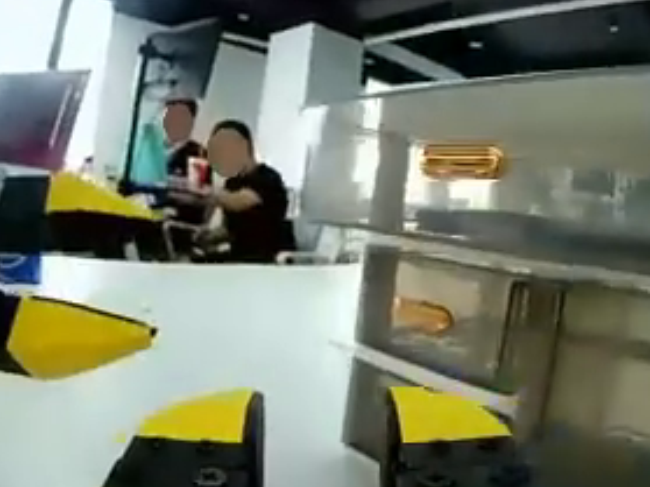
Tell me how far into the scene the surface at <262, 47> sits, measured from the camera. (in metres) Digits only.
4.958
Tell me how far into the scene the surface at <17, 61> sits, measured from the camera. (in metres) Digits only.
3.419
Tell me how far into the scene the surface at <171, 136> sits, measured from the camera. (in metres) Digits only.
1.978
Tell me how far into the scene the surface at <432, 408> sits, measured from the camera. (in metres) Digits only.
0.096
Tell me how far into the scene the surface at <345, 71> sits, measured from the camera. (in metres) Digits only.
4.577
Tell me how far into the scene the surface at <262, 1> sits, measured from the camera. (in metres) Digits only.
3.962
